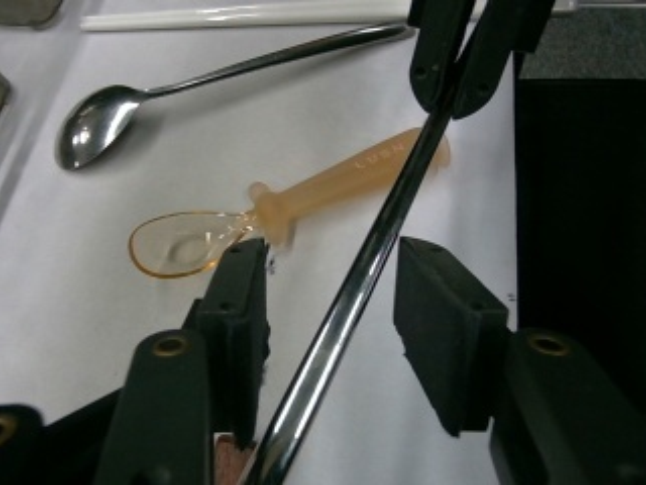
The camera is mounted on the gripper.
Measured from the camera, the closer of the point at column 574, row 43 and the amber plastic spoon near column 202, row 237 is the amber plastic spoon near column 202, row 237.
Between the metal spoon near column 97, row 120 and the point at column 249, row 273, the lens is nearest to the point at column 249, row 273.
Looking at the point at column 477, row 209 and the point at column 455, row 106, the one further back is the point at column 477, row 209.
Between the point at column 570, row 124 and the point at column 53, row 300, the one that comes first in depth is the point at column 53, row 300.
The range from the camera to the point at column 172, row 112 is 0.205 m.
